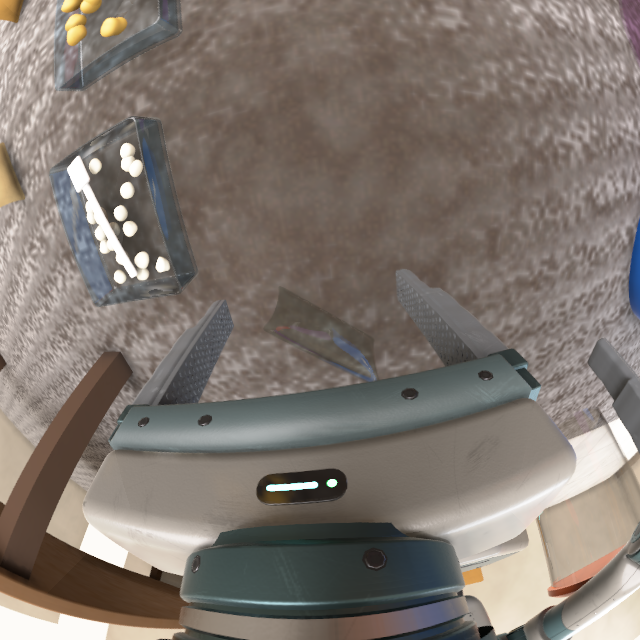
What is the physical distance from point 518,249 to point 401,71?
0.243 metres

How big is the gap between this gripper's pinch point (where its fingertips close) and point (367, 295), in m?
0.135

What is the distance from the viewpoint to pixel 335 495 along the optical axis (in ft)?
0.154

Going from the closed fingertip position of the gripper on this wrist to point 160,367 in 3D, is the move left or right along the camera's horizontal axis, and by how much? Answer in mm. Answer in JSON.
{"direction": "left", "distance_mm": 75}

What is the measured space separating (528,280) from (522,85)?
24.7cm

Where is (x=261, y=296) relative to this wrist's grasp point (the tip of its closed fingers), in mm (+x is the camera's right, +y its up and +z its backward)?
(-65, 13, -127)

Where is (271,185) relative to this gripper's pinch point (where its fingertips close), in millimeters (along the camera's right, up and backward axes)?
(-43, 121, -53)

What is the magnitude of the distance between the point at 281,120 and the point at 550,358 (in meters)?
0.534

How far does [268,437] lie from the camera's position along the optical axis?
6.5 centimetres

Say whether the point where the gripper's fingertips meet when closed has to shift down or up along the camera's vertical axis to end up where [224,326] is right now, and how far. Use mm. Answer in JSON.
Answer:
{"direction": "down", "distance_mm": 21}

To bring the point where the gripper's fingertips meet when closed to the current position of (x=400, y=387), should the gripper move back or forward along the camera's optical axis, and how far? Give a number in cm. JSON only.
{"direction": "back", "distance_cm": 13.4}

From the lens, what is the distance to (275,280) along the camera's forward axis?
0.322m

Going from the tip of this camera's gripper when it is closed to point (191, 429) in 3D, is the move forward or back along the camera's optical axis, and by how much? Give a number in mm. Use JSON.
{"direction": "back", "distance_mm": 137}

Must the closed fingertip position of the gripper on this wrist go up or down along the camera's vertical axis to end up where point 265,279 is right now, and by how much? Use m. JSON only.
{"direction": "up", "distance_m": 0.032}

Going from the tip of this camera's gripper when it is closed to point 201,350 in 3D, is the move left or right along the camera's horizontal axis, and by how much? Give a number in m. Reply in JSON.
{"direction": "left", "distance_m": 0.062}

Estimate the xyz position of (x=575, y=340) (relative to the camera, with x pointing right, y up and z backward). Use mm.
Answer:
(451, -36, -347)

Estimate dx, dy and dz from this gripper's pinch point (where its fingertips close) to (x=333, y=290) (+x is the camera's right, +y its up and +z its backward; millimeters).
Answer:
(22, 19, -118)

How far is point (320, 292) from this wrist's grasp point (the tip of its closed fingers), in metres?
0.122

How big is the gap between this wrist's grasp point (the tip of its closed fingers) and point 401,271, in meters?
0.069

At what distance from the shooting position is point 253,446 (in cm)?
6.3
